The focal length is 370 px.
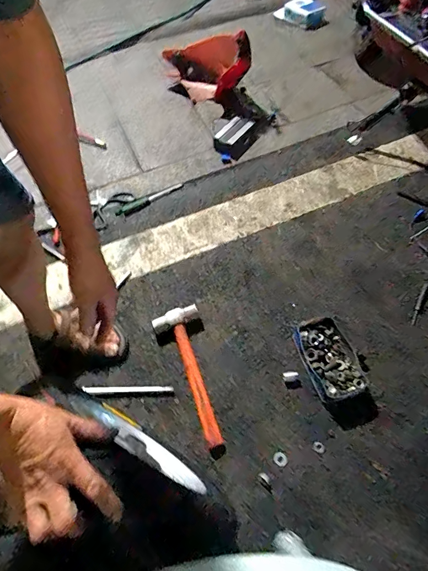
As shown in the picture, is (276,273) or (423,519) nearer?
(423,519)

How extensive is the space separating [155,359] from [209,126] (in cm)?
89.3

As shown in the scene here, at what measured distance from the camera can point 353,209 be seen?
3.553 ft

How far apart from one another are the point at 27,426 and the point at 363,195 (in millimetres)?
1052

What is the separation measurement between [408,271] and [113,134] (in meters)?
1.10

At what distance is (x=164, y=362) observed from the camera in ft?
2.90

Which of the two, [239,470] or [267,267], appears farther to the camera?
[267,267]

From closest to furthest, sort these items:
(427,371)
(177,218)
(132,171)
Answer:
1. (427,371)
2. (177,218)
3. (132,171)

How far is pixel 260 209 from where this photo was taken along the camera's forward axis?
1095 mm

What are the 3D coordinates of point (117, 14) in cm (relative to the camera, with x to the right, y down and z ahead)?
(-50.4, -141.7, 181.2)

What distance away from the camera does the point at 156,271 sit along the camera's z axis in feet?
3.36

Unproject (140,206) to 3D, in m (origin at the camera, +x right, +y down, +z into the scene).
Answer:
(-0.236, -0.258, 1.162)

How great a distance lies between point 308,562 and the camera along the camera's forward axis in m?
0.36

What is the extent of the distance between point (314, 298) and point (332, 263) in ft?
0.42

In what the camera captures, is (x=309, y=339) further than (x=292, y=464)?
Yes

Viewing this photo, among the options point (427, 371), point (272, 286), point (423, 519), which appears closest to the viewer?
point (423, 519)

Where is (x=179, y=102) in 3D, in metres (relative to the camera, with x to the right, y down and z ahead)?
(-0.137, -0.726, 1.402)

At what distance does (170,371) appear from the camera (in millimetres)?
868

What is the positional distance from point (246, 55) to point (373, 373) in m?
1.14

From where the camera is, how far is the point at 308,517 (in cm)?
71.8

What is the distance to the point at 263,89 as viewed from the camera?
1369mm

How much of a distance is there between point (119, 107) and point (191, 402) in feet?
3.79

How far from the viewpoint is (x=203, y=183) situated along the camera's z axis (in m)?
1.21
